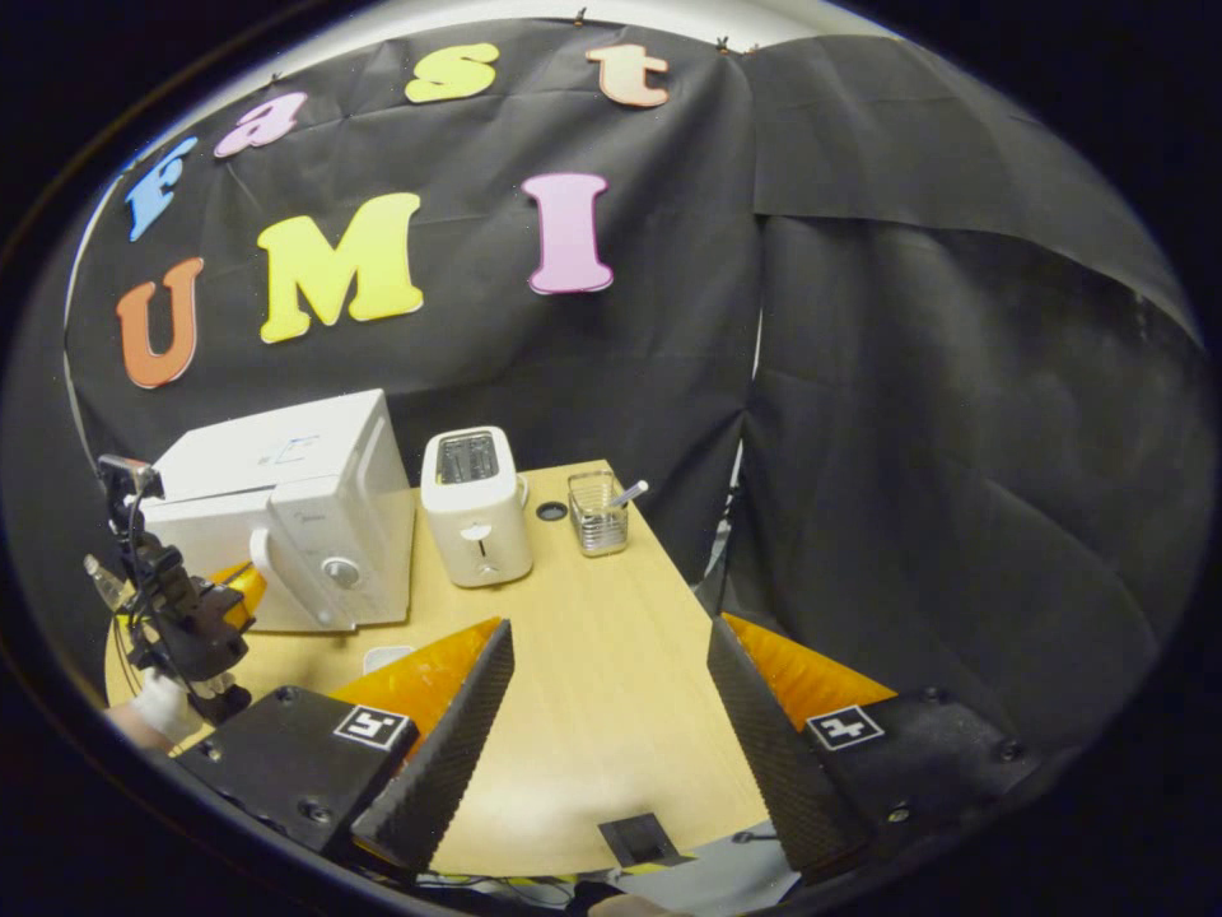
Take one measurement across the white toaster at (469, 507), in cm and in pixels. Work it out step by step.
True size: about 13.4 cm
Edge pixels: (423, 511), (526, 503)
Size in the image = sqrt((526 - 423)^2 + (511 - 503)^2) = 103 px
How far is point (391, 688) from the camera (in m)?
0.086
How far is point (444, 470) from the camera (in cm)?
54.8
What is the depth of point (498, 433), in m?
0.656
